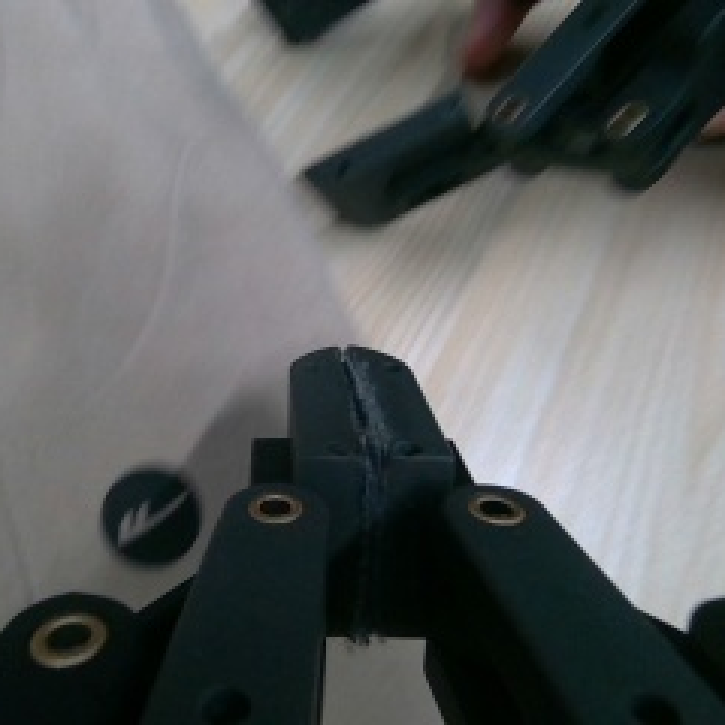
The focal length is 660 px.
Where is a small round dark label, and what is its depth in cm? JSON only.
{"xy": [152, 521], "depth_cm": 11.6}
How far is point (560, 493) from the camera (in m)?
0.150
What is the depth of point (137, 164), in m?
0.171
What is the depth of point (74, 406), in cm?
12.8
